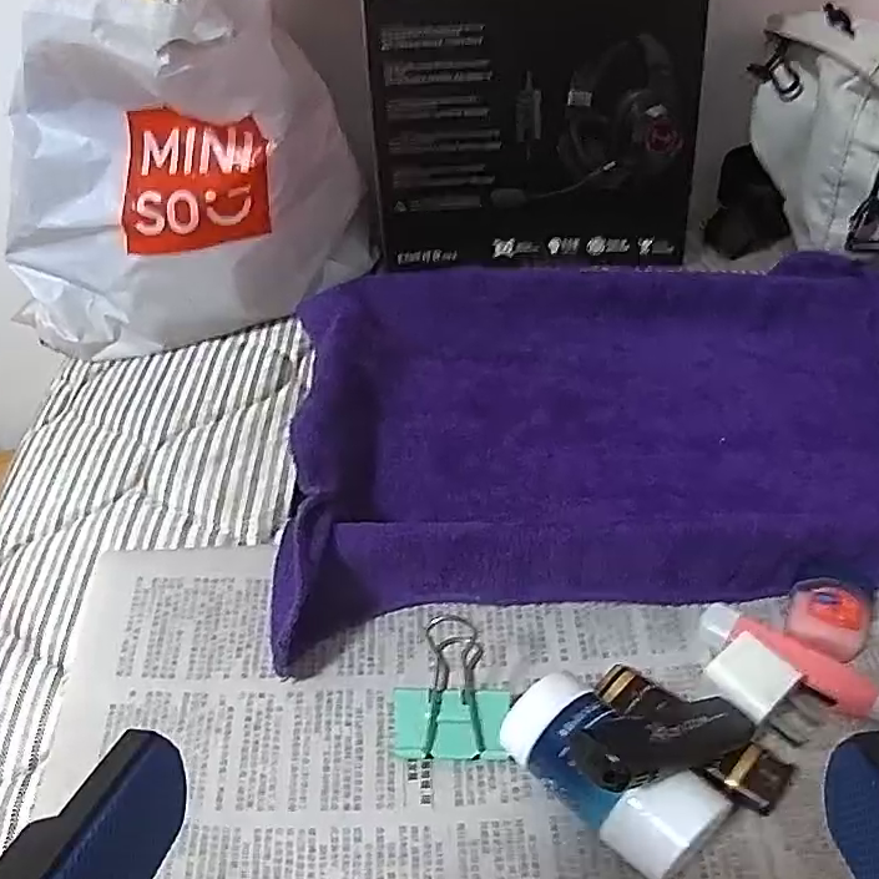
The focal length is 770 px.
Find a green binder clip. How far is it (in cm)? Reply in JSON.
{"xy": [451, 710], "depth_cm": 27.8}
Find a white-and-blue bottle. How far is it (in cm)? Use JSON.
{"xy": [660, 835], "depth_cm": 21.3}
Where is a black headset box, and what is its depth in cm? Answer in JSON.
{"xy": [534, 101], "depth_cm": 41.9}
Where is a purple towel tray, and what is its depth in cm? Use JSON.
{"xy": [617, 423], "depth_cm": 38.4}
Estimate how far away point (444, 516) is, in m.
0.341
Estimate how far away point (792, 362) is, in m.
0.422
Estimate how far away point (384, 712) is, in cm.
27.8
